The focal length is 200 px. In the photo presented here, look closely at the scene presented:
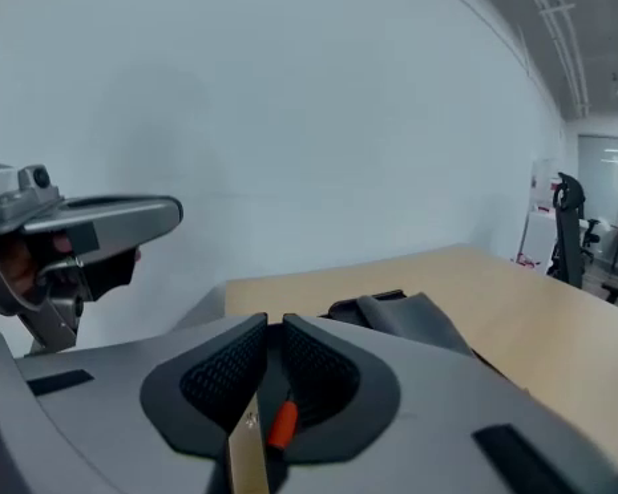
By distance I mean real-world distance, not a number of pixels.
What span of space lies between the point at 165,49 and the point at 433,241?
1.067 m

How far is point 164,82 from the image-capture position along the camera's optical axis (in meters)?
0.288

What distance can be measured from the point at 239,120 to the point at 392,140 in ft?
1.494

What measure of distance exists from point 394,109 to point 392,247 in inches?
17.80

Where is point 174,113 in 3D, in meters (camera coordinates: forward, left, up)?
(0.328, 0.301, 0.297)

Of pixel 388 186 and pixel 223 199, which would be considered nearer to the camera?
pixel 223 199

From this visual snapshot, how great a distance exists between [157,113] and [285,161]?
0.334m

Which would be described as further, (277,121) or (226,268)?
(226,268)

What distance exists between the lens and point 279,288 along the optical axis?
53.1 cm

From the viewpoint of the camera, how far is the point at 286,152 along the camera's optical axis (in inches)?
18.03

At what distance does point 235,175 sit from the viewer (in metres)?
0.437

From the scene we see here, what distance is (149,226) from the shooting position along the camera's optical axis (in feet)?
0.359

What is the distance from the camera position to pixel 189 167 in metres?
0.390

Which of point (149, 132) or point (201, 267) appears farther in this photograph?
point (201, 267)

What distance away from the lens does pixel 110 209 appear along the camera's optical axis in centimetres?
8.8

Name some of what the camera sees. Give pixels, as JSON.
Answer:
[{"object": "red handle", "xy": [282, 420]}, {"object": "grey box", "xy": [420, 320]}]

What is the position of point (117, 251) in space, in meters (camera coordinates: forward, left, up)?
(0.096, 0.121, -0.008)

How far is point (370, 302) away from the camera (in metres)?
0.286
